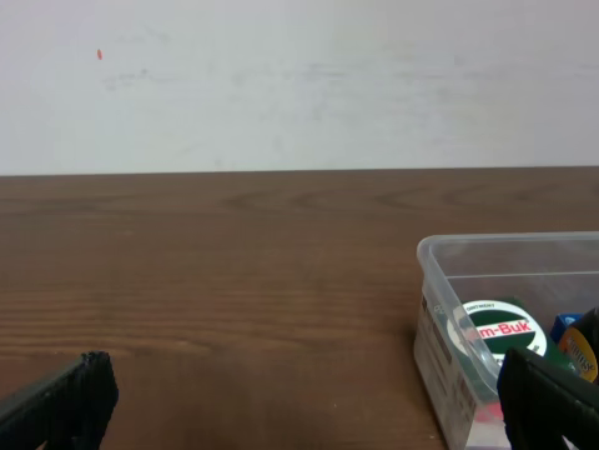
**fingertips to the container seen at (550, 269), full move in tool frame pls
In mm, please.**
Right 188 mm, down 88 mm, forward 183 mm.

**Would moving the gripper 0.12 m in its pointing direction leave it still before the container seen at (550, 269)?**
Yes.

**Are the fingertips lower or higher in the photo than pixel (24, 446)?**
Higher.

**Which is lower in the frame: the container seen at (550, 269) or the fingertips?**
The fingertips.

